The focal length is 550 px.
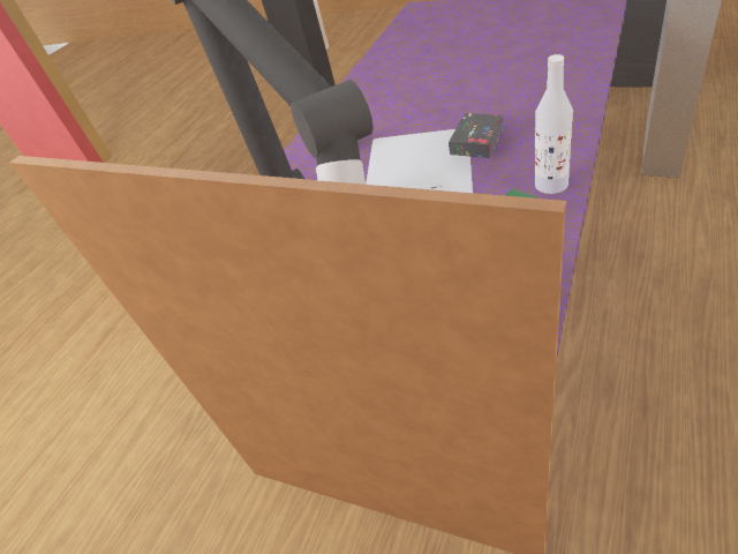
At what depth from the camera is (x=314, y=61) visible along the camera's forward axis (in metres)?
2.697

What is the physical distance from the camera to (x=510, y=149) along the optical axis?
54.51 inches

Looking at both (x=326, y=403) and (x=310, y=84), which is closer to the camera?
(x=310, y=84)

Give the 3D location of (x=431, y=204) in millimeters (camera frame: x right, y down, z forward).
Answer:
(75, -85, 643)

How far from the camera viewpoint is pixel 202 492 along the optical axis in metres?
1.714

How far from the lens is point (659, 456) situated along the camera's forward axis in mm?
1481

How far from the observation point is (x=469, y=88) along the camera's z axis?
5.418 ft

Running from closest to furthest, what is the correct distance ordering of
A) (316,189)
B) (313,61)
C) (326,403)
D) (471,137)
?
(316,189), (326,403), (471,137), (313,61)

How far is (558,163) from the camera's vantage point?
117.2cm

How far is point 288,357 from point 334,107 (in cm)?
48.2

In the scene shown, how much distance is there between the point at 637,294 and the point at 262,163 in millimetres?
1405

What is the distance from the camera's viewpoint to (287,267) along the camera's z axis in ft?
2.780

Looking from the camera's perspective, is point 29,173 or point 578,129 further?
point 578,129

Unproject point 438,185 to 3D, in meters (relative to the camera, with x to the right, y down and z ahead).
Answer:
(0.171, -0.224, 1.328)

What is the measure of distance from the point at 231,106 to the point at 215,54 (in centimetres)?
10.2

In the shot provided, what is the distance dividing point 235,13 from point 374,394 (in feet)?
2.324

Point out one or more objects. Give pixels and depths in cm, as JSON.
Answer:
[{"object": "bottle", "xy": [552, 133], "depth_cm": 112.2}, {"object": "box", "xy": [476, 135], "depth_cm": 138.5}]

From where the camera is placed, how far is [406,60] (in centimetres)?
187.4
